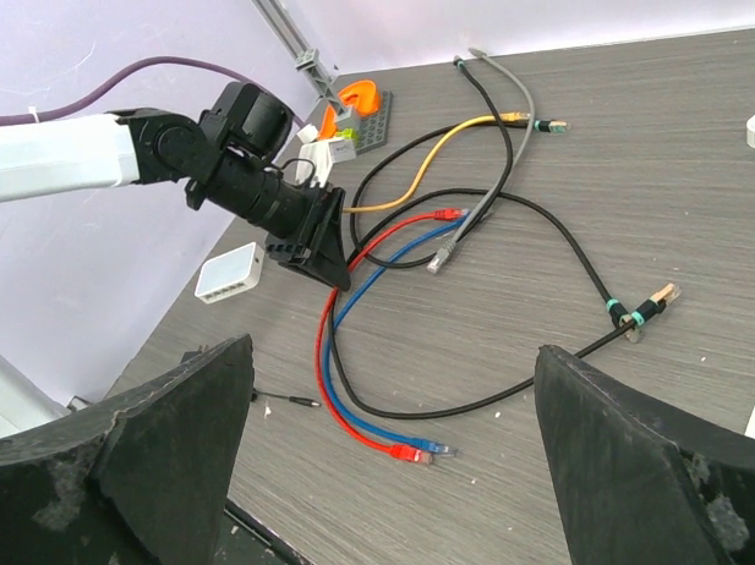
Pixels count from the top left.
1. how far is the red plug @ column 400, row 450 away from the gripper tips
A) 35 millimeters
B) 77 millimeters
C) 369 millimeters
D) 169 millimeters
C)
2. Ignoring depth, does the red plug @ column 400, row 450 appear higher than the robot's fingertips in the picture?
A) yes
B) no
B)
